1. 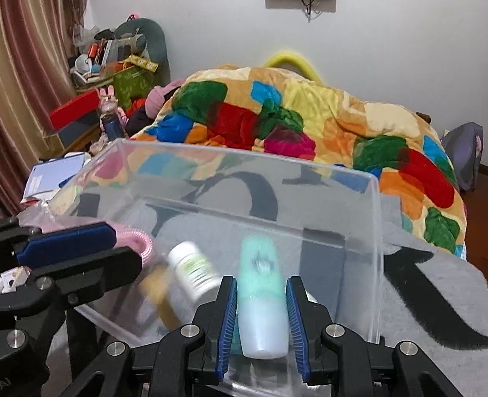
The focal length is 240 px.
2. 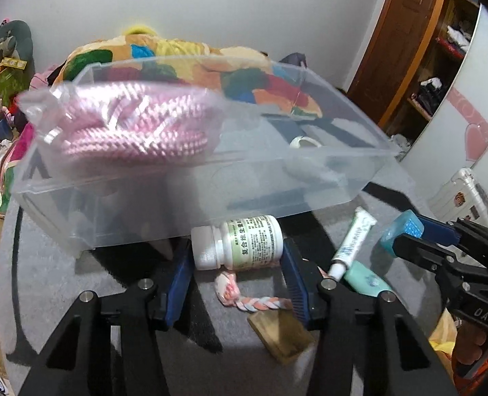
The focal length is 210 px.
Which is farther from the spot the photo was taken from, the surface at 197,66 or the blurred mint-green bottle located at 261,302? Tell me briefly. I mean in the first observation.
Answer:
It would be the surface at 197,66.
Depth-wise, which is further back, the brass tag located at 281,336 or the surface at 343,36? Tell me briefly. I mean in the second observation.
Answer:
The surface at 343,36 sits farther back.
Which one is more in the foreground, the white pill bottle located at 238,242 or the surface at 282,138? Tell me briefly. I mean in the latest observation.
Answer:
Pretty sure it's the white pill bottle located at 238,242.
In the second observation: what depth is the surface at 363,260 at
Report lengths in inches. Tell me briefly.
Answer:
The depth is 6.1 inches.
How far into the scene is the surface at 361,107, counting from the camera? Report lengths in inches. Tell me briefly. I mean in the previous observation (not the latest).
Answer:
25.8 inches or so.
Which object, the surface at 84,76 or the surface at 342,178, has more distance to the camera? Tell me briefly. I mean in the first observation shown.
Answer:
The surface at 84,76, I'd say.
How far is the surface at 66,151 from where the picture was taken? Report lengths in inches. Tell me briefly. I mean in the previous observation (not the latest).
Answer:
36.1 inches, roughly.
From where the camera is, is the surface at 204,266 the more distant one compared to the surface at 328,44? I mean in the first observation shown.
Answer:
no
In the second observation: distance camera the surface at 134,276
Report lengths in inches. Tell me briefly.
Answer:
I'd say 4.5 inches.
